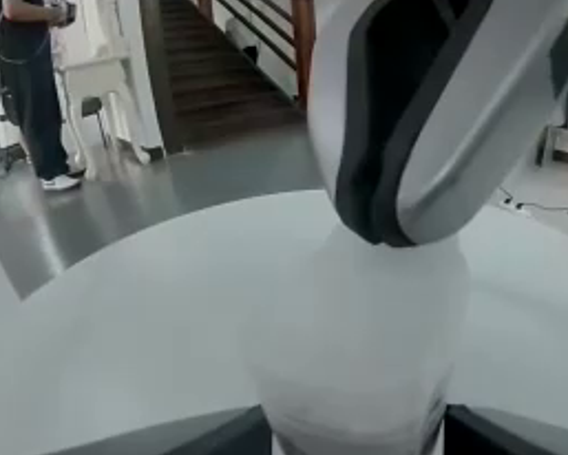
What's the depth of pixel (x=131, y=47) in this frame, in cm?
approx. 208 cm
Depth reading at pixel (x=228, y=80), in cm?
approx. 318 cm
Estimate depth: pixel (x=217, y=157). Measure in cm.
approx. 229 cm
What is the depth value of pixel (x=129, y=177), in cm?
approx. 215 cm
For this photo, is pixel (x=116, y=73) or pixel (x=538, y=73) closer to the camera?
pixel (x=538, y=73)
